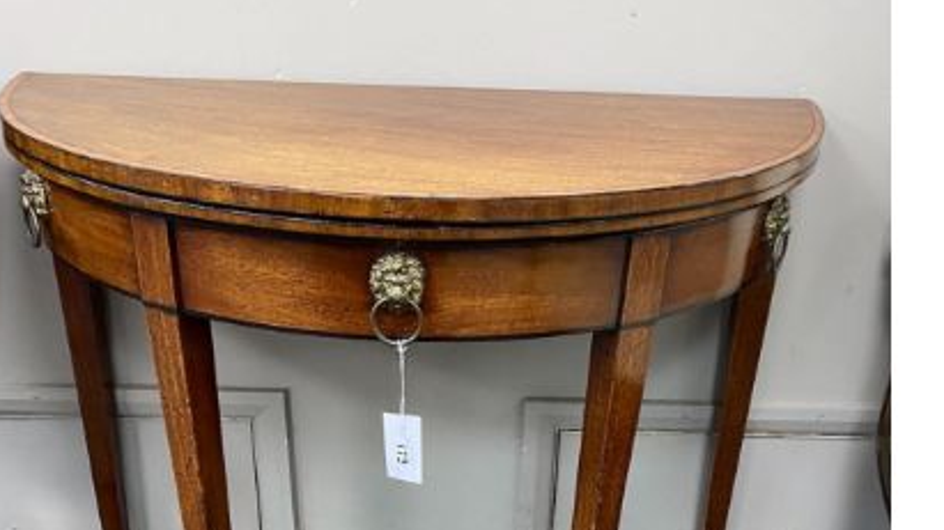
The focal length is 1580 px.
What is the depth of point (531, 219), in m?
1.634
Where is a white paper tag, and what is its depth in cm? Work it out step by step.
Pixel: (403, 446)
Edge pixels: (398, 414), (405, 480)
Span in the image = sqrt((405 - 398)**2 + (480 - 414)**2) = 66 px
Real span ~ 7.8 cm
Distance = focal length * real span / span in the image = 1580 * 7.8 / 66 = 186.7 cm
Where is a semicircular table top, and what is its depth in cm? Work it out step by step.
Pixel: (407, 143)
Edge pixels: (8, 129), (814, 157)
Span in the image = sqrt((814 - 8)**2 + (157 - 129)**2) = 806 px
Real span ~ 91.4 cm
Distance = focal length * real span / span in the image = 1580 * 91.4 / 806 = 179.2 cm
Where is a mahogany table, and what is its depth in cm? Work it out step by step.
Pixel: (407, 253)
Edge pixels: (35, 239), (772, 281)
Span in the image = sqrt((772 - 35)**2 + (281 - 239)**2) = 738 px
Real span ~ 82.0 cm
Distance = focal length * real span / span in the image = 1580 * 82.0 / 738 = 175.6 cm
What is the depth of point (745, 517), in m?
2.438
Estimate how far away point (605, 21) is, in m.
2.060
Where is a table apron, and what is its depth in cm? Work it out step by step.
Pixel: (449, 274)
Edge pixels: (56, 253), (745, 281)
Span in the image = sqrt((745 - 56)**2 + (281 - 253)**2) = 690 px
Real span ~ 74.9 cm
Distance = focal length * real span / span in the image = 1580 * 74.9 / 690 = 171.5 cm
